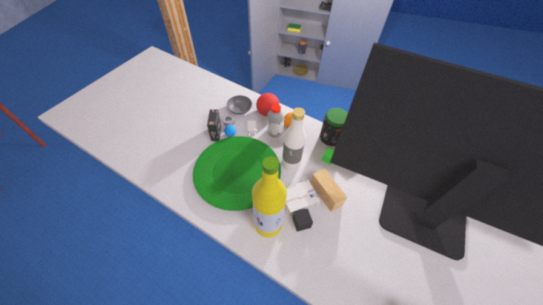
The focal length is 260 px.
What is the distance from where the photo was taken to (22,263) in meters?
1.399

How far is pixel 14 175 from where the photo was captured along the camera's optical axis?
1.709 metres

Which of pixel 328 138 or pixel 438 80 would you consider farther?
pixel 328 138

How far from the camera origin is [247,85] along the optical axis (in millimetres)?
2290

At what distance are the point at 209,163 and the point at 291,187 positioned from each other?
26.7 centimetres

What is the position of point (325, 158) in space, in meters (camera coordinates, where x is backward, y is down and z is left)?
(-0.831, 0.020, -0.170)

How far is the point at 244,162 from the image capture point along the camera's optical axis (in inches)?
32.66

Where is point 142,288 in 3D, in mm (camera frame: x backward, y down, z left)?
(-1344, 698, 660)

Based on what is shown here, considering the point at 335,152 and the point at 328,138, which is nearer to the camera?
the point at 335,152

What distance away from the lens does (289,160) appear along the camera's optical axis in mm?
771

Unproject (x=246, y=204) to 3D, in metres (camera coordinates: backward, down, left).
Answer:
(-0.736, 0.146, 0.071)

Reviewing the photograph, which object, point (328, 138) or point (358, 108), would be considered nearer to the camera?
point (358, 108)

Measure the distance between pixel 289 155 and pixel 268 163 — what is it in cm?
28.8

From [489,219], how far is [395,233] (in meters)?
0.210

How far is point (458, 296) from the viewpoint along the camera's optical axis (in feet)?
2.050

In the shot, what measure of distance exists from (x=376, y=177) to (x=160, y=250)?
1266 mm

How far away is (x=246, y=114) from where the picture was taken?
3.149 ft

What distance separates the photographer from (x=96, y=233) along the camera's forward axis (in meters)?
1.501

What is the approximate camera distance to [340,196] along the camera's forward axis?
0.710 m

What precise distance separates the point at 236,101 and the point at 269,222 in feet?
1.737

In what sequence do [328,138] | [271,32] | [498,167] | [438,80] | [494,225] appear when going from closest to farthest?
1. [438,80]
2. [498,167]
3. [494,225]
4. [328,138]
5. [271,32]

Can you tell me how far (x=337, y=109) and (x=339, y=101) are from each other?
145.3 centimetres

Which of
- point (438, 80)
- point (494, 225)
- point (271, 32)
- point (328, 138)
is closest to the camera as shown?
point (438, 80)
